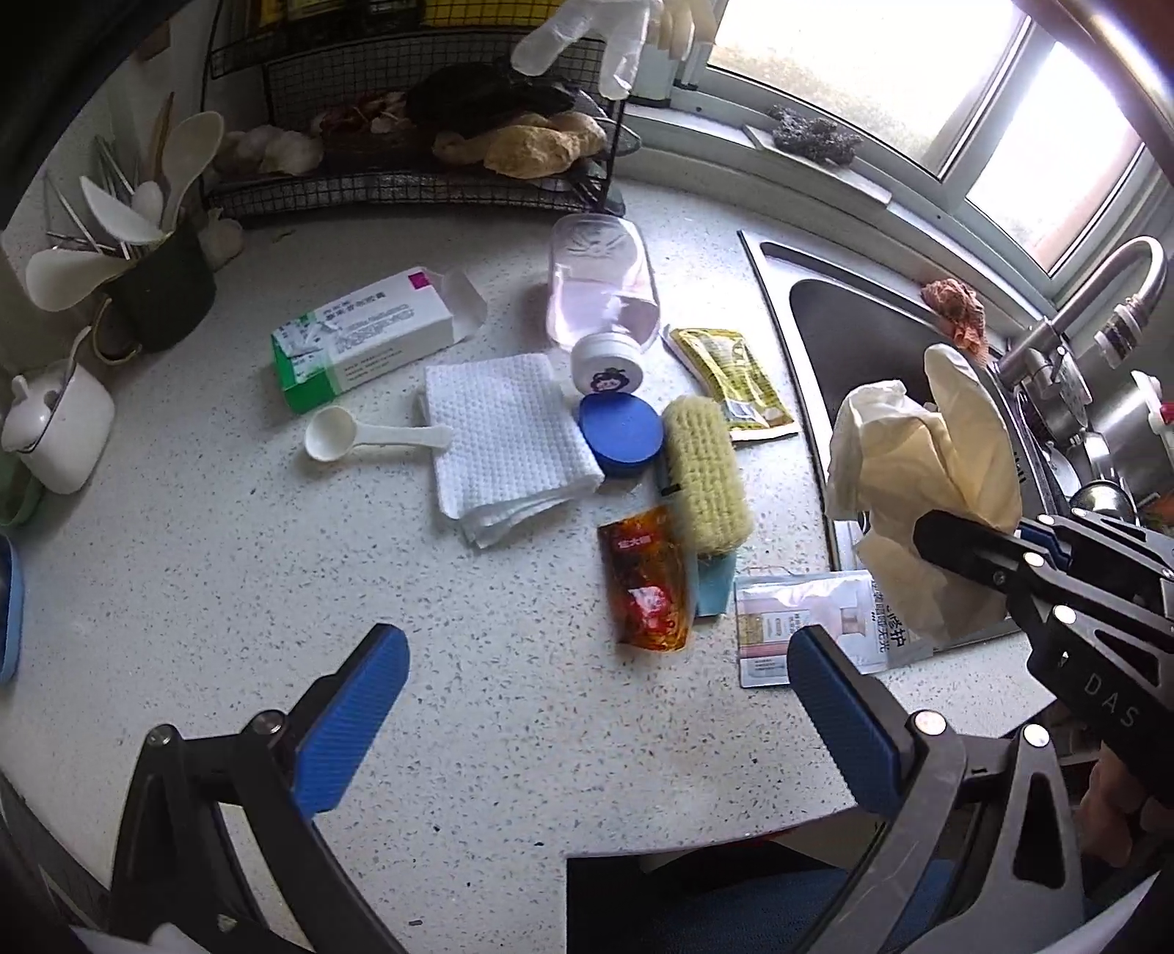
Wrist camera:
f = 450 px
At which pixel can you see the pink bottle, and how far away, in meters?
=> [602, 293], 0.236 m
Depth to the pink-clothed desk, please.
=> Pink-clothed desk not visible
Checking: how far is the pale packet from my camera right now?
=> 0.212 m
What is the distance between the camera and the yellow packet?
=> 0.279 m
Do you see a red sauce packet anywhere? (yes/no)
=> Yes
